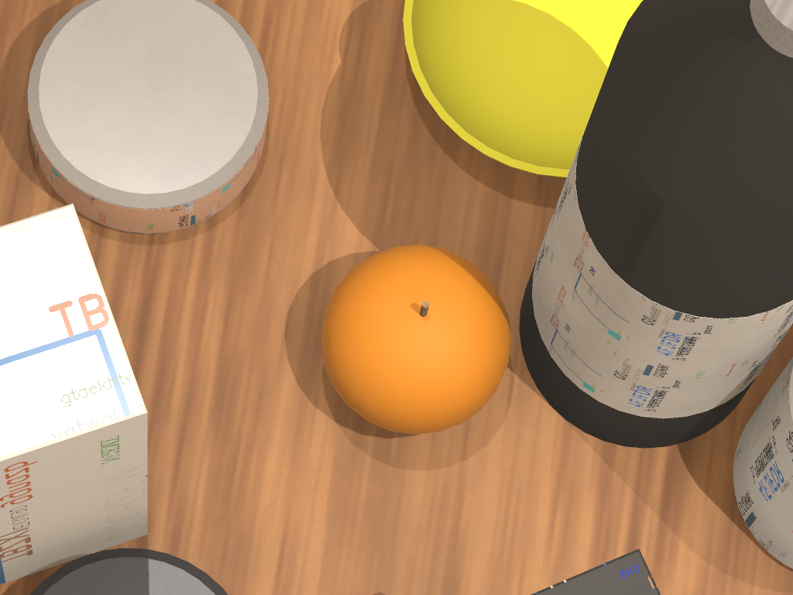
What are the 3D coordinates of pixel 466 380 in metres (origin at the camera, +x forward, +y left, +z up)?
(1.056, -0.024, -0.028)

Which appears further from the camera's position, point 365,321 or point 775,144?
point 365,321

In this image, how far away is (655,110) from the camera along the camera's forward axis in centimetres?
87.8

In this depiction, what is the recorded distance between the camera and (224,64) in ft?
3.613

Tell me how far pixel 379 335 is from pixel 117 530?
0.112 meters

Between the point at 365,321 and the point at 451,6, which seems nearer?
the point at 365,321

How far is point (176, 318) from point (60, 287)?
0.168 m

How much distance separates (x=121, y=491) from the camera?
101.2 centimetres

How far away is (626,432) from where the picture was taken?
3.576 feet

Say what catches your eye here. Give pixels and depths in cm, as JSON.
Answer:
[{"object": "can", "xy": [148, 111], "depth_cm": 109.4}]

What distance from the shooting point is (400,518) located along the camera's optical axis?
1092mm

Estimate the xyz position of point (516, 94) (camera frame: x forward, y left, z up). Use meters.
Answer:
(1.140, -0.044, 0.074)

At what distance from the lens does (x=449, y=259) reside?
1068mm

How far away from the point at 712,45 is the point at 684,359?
0.557ft

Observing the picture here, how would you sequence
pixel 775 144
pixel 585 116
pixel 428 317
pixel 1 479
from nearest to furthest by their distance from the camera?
pixel 775 144
pixel 1 479
pixel 428 317
pixel 585 116

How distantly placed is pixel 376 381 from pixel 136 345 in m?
0.099

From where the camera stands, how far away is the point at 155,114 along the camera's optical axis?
3.588 ft

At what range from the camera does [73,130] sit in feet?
3.575
